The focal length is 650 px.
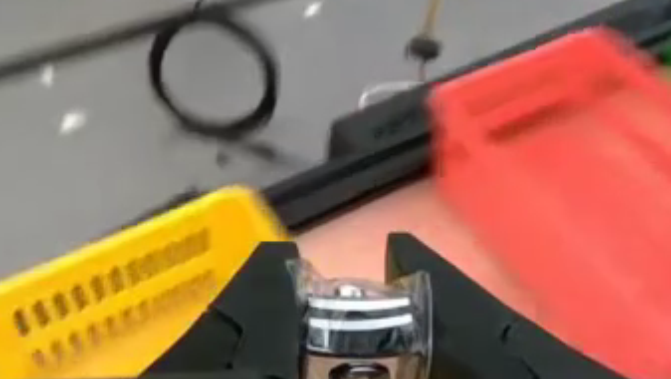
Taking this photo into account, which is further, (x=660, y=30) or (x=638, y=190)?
(x=660, y=30)

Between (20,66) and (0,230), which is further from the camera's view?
(20,66)

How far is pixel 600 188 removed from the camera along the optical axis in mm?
336

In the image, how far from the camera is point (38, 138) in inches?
54.29

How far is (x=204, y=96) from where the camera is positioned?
4.767ft

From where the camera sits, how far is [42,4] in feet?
5.43

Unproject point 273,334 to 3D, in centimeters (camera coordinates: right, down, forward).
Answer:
(-0.7, 1.6, 7.1)

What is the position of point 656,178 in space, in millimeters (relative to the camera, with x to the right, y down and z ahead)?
(158, -6, 333)

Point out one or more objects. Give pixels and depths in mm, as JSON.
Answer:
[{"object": "silvery packet", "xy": [345, 334], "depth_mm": 75}]

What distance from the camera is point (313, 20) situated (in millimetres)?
1704

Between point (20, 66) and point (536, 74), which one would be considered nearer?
point (536, 74)

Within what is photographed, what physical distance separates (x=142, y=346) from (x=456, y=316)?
20.7 centimetres

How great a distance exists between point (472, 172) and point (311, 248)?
80 mm

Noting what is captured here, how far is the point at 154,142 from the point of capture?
4.624 feet

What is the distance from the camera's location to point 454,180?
0.31 meters

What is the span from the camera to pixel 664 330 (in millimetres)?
232

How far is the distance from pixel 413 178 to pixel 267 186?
77 millimetres

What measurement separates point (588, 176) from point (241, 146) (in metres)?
1.12
